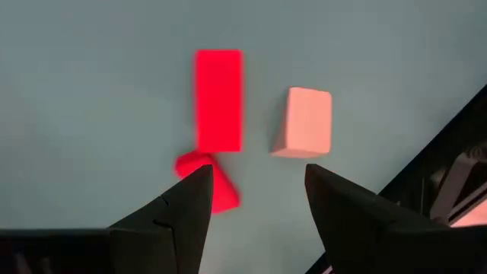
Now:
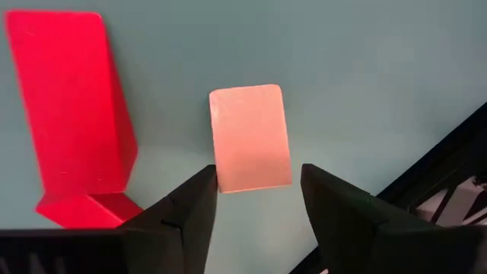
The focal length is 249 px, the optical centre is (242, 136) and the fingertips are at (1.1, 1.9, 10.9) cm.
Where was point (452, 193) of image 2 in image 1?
[450, 167]
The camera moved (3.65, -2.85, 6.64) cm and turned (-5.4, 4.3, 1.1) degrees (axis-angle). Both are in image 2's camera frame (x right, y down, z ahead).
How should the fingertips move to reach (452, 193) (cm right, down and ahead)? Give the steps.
Match in image 1: (450, 167)
Lens distortion: small
Without the rotation = (450, 167) rotated by (5.4, -4.3, -1.1) degrees = (419, 139)
Shift in y = 139 - 193 = -54 px
Pixels from centre = 139 - 136 = 3 px
Depth = (focal length * move down - pixels from centre * move ahead) / shift = (249 * (-2.85) - 3 * 6.64) / (-54) = (-709.65 - 19.92) / (-54) = -729.57 / (-54) = 13.5 cm
Right of the camera = (x - centre x) * depth / focal length = (452 - 242) * 13.5 / 249 = 11.4 cm
Down from the camera = (y - centre y) * depth / focal length = (193 - 136) * 13.5 / 249 = 3.1 cm
Offset = (right, down, depth) - fingertips = (11.4, 3.1, 13.5) - (1.1, 1.9, 10.9) = (10.3, 1.2, 2.6) cm
Would the fingertips close on that exact spot? no
